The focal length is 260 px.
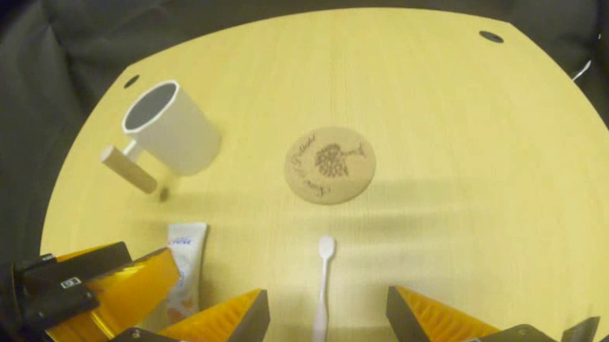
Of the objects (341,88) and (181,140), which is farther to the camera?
(341,88)

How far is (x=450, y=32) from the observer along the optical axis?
1.278 ft

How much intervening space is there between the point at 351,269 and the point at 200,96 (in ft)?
1.439

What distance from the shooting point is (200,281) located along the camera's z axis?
0.810 feet

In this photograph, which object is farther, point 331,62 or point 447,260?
point 331,62

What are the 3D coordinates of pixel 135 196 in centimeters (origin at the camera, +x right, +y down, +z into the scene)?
(-28.7, 3.7, 36.4)

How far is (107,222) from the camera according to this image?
0.361m

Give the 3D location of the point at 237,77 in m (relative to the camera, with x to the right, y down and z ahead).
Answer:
(-0.129, -0.207, 0.456)

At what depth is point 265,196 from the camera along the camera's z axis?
285mm

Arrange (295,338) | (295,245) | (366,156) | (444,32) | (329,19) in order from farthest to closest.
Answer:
(329,19) > (444,32) > (366,156) > (295,245) > (295,338)

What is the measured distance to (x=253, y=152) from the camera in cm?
32.8

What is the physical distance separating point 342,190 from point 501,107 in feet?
0.834

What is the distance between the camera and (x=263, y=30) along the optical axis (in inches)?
22.31

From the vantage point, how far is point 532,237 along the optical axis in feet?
0.556

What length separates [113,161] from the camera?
0.232 metres

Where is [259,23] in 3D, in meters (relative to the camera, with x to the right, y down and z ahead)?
(-0.133, -0.479, 0.611)

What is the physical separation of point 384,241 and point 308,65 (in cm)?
35.3

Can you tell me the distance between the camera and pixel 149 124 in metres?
0.229

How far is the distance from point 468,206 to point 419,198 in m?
0.051

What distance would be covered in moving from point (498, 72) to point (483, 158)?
21.0 centimetres

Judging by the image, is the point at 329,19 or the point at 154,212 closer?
the point at 154,212

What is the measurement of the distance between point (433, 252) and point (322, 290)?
4.32 inches

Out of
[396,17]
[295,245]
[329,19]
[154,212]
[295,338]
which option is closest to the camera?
[295,338]
